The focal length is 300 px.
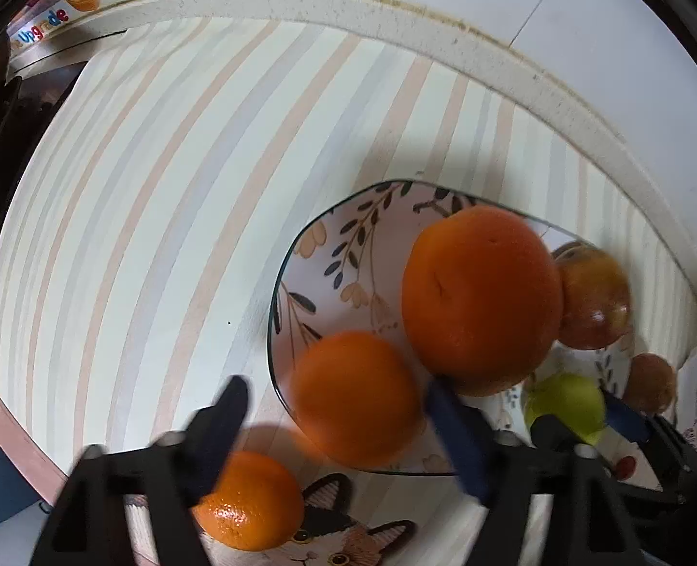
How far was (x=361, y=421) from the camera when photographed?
110 mm

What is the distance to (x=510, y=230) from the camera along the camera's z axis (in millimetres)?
101

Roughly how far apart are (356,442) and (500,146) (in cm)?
22.6

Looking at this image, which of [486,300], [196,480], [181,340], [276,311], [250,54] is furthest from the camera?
[250,54]

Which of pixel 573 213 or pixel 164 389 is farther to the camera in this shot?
pixel 573 213

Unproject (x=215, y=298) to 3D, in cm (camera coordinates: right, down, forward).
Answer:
(-7.9, 0.9, 16.4)

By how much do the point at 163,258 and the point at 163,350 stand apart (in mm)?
59

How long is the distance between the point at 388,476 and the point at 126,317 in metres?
0.20

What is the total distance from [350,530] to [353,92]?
0.31m

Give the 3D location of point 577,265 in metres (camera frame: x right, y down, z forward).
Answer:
(0.133, -0.012, 0.134)

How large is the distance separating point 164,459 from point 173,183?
0.18 m

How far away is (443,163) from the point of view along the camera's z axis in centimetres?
18.6

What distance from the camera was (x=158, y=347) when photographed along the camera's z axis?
0.16 m

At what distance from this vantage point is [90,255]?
0.517ft

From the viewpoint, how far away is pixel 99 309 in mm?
155

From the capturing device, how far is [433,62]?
7.82 inches

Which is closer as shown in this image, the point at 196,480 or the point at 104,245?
the point at 196,480

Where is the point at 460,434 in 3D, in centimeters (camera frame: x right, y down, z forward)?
(3.6, 4.8, 8.1)

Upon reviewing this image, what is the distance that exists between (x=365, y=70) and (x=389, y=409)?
0.770 ft

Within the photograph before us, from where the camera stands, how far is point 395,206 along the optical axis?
6.17 inches

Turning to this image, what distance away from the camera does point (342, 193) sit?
17.7cm

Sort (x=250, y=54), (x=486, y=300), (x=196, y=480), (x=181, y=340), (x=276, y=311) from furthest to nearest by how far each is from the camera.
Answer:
(x=250, y=54) > (x=181, y=340) > (x=276, y=311) > (x=486, y=300) > (x=196, y=480)

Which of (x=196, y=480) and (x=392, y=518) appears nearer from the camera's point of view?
(x=196, y=480)
